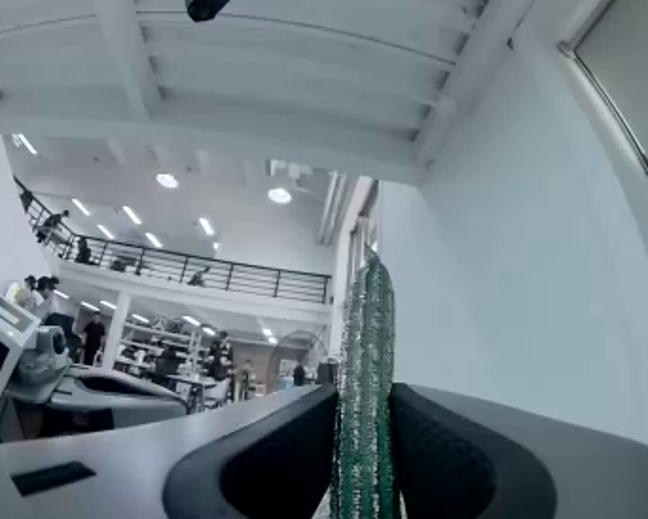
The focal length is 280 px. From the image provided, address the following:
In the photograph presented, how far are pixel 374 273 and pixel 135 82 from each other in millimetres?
2008

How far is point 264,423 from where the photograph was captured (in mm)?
76

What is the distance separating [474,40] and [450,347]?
1.58 m

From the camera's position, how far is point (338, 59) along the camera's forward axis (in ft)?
4.56

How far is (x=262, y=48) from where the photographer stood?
136.4 cm

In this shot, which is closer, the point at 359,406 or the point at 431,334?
the point at 359,406

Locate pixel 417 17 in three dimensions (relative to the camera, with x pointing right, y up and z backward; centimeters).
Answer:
(42.5, 120.9, -110.2)

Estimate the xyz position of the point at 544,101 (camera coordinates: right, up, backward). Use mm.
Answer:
(799, 587, -774)

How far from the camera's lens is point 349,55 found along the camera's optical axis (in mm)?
1363

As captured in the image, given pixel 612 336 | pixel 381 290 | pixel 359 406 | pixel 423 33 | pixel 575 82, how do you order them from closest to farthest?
pixel 359 406 < pixel 381 290 < pixel 612 336 < pixel 575 82 < pixel 423 33

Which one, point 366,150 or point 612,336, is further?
point 366,150

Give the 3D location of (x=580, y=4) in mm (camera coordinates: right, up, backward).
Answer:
(941, 984, -580)

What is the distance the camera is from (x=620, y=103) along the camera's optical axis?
0.57 metres

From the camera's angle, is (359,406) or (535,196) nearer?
(359,406)

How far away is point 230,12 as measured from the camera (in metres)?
1.17

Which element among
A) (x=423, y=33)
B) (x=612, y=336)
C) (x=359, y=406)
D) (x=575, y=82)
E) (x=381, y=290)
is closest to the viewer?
(x=359, y=406)

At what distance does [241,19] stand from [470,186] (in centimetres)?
146.6

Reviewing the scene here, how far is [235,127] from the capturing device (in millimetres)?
1729

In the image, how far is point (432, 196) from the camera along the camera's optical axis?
1.73 metres

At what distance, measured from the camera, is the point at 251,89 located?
1.63m

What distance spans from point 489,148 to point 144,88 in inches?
79.28

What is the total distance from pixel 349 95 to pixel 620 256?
1.62 m

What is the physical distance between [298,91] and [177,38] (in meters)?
0.78
